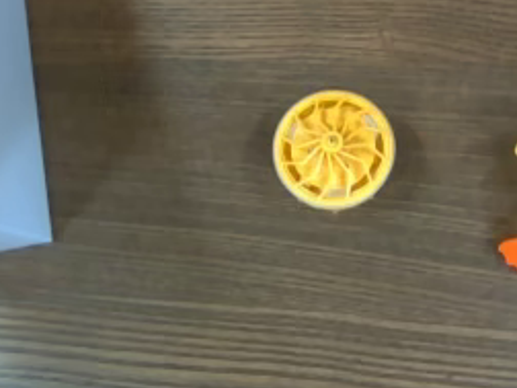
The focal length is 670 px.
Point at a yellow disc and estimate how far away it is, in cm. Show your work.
Pixel: (333, 148)
Endpoints: (273, 150), (392, 150)
Size in pixels = 392 - 273 = 119 px
Actual size: about 5.0 cm
Distance from the camera = focal length * actual size / size in pixels = 670 * 5.0 / 119 = 28.2 cm
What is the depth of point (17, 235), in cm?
29.3
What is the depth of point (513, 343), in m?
0.28
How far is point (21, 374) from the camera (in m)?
0.33
